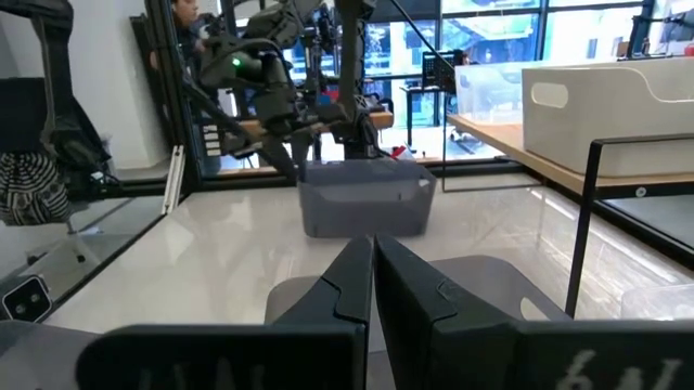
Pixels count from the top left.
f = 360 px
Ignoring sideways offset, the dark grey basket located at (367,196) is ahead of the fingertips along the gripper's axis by 358 millimetres.
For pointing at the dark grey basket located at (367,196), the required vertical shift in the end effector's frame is down.
